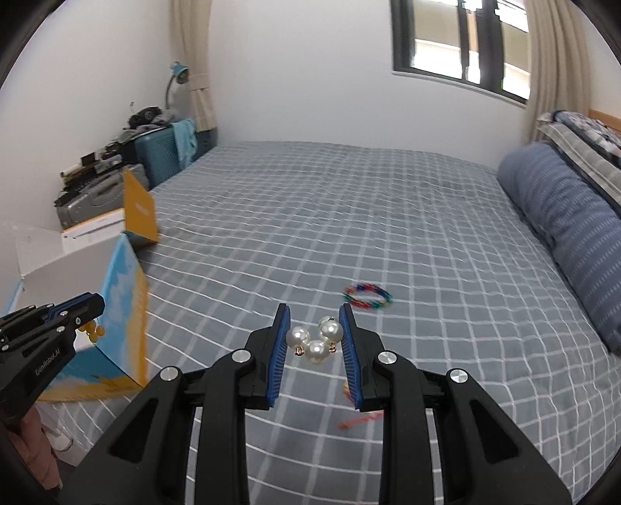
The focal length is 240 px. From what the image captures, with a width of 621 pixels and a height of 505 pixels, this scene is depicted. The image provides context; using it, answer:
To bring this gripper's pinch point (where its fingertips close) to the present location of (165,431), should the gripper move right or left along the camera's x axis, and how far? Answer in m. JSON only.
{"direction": "left", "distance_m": 0.040}

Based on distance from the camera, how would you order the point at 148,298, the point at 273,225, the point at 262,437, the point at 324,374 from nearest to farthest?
the point at 262,437, the point at 324,374, the point at 148,298, the point at 273,225

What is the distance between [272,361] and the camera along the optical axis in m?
0.077

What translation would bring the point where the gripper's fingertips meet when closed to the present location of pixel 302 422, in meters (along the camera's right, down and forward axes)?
(-0.016, 0.147, 0.083)

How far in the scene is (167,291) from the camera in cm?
37.0

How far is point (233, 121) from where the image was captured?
45.10 inches

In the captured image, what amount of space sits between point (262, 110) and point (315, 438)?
4.354 feet

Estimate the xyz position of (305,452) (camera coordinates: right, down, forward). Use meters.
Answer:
(-0.011, 0.205, 0.183)

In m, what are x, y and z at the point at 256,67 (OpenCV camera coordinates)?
(-0.311, -0.964, 0.944)

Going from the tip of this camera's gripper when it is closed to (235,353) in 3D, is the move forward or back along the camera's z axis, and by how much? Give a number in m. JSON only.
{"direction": "back", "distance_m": 0.053}

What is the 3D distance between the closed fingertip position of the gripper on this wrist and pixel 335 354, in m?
0.178

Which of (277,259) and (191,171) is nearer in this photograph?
(277,259)

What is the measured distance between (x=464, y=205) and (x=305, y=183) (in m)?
0.559

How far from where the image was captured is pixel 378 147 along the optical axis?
41.89 inches

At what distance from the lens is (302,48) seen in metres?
0.852

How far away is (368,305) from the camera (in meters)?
0.358

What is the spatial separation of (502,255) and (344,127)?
91.2 cm

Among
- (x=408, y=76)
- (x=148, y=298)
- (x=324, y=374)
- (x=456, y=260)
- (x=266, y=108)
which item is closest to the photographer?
(x=324, y=374)

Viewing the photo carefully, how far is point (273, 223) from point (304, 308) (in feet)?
0.945

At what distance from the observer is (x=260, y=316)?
1.107 feet

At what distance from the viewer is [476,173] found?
0.844m

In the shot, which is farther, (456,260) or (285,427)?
(456,260)

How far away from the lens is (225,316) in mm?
332

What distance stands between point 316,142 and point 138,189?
92.8 centimetres

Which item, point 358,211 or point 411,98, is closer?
point 358,211

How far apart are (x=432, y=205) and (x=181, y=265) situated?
707 millimetres

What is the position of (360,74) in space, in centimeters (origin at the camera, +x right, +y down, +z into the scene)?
(20.6, -83.5, 87.9)
